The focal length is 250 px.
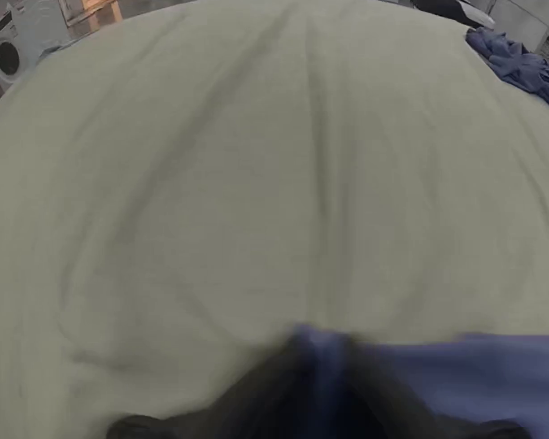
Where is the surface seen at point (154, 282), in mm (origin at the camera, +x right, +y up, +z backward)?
(-63, -31, -121)

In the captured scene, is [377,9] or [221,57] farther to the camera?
[377,9]

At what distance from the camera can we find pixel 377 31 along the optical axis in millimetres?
275

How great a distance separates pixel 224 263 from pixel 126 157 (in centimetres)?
11.7

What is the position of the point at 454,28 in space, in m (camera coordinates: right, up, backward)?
(0.344, 0.407, -0.335)

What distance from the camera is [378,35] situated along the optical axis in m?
0.265

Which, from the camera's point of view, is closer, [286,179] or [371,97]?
[286,179]

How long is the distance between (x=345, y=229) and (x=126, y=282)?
0.120 m

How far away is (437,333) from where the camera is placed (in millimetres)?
96

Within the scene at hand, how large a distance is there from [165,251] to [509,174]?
0.251m

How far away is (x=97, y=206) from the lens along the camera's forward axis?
0.148 metres

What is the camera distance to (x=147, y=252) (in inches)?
5.09

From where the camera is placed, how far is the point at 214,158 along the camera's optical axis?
0.518 ft

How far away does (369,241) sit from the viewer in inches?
4.88

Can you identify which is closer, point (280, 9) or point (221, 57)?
point (221, 57)

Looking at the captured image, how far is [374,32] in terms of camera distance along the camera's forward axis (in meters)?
0.273

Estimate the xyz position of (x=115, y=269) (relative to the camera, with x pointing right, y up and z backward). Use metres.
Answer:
(-0.090, -0.027, -0.125)

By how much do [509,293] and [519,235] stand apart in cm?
4.8

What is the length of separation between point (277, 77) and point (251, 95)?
0.117 feet

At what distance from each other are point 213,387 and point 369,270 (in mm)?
92

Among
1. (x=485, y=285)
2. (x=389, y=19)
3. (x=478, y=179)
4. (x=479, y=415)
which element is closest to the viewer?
(x=479, y=415)

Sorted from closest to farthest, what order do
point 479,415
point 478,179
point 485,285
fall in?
point 479,415 → point 485,285 → point 478,179

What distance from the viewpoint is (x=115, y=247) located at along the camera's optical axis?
13.2 cm
